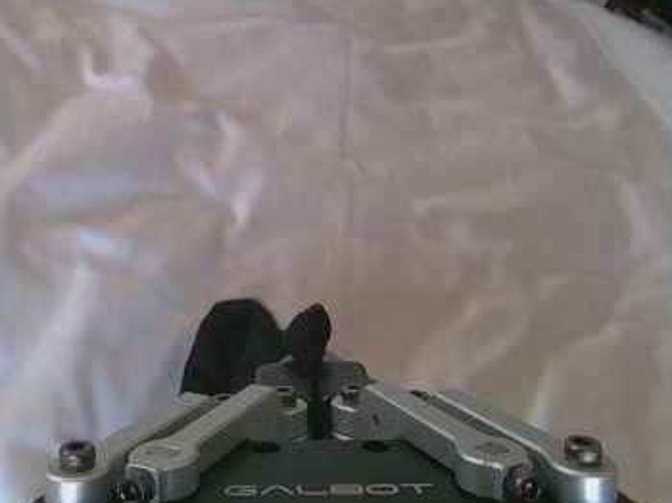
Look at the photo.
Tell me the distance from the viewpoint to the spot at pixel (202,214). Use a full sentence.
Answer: The spot at pixel (202,214) is at a depth of 44.8 centimeters.
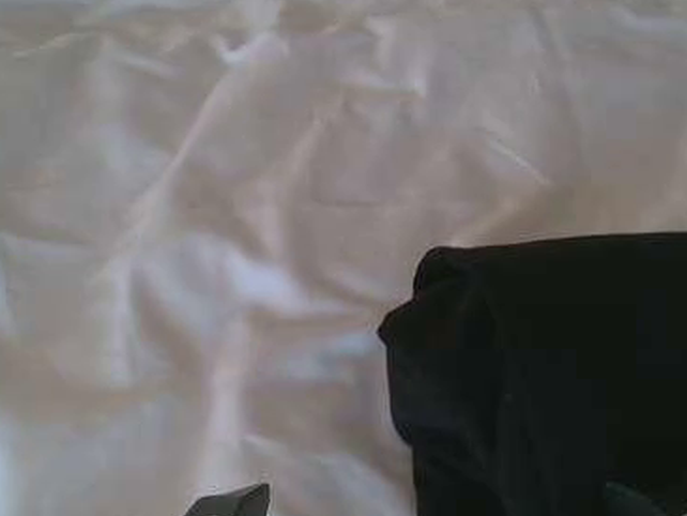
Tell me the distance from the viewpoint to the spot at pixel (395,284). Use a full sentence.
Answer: The spot at pixel (395,284) is at a depth of 31.9 centimeters.
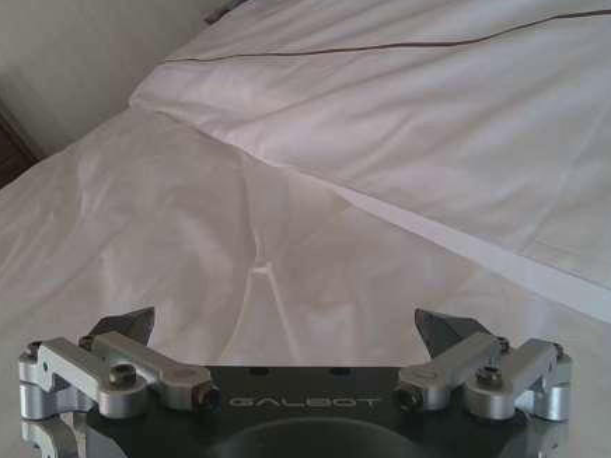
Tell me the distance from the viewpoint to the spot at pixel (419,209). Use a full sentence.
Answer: The spot at pixel (419,209) is at a depth of 43.0 centimeters.
